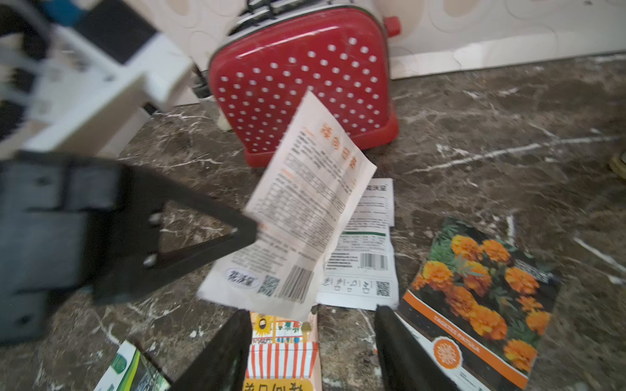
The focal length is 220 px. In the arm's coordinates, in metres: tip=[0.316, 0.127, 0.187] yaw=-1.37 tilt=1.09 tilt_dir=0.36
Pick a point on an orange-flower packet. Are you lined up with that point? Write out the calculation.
Orange-flower packet: at (481, 287)
Going straight down, the gripper lands at: (361, 342)
Gap right in the picture: about 0.128 m
Gap up in the picture: about 0.044 m
Picture right, in the arm's axes = (cos(yaw), sin(yaw)) = (cos(-1.37), sin(-1.37)) = (0.199, -0.980)
Picture up, in the arm's axes = (-sin(yaw), cos(yaw)) = (0.980, 0.199)
Move = gap right * picture right + gap up * picture up = 0.128 * (0.199, -0.980) + 0.044 * (0.980, 0.199) = (0.069, -0.117) m
Target = tip + move = (0.316, 0.127) + (0.069, -0.117) = (0.385, 0.010) m
Distance to move = sqrt(0.069^2 + (-0.117)^2) = 0.136 m
Lined up (within 0.02 m)? 0.136 >= 0.02, so no
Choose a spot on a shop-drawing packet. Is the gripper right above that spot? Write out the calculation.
Shop-drawing packet: at (305, 209)
Going straight down, the gripper lands at: (361, 342)
Gap right in the picture: about -0.024 m
Gap up in the picture: about 0.088 m
Picture right, in the arm's axes = (cos(yaw), sin(yaw)) = (cos(-1.37), sin(-1.37)) = (0.199, -0.980)
Picture up, in the arm's axes = (-sin(yaw), cos(yaw)) = (0.980, 0.199)
Move = gap right * picture right + gap up * picture up = -0.024 * (0.199, -0.980) + 0.088 * (0.980, 0.199) = (0.081, 0.041) m
Target = tip + move = (0.316, 0.127) + (0.081, 0.041) = (0.397, 0.168) m
Distance to move = sqrt(0.081^2 + 0.041^2) = 0.091 m
Lined up (within 0.02 m)? 0.091 >= 0.02, so no
